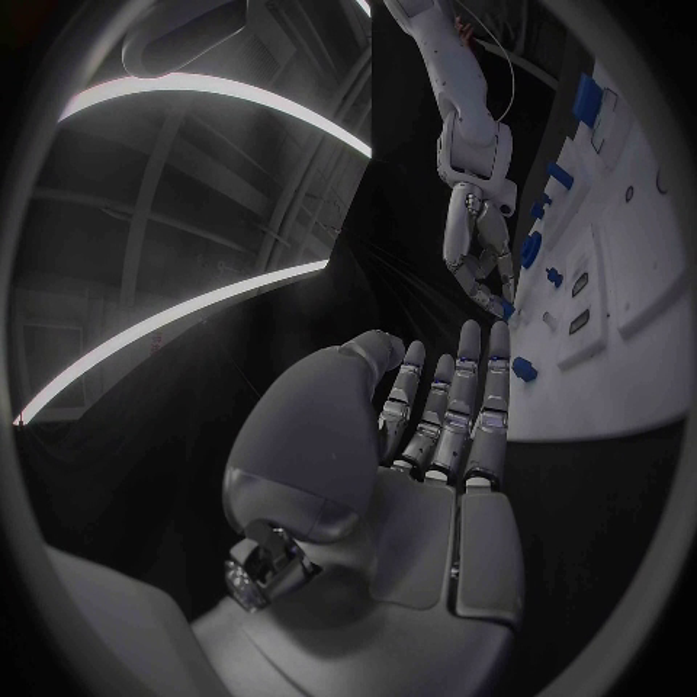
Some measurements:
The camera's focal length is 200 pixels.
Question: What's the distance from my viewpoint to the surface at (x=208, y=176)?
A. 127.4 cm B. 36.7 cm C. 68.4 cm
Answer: A. 127.4 cm

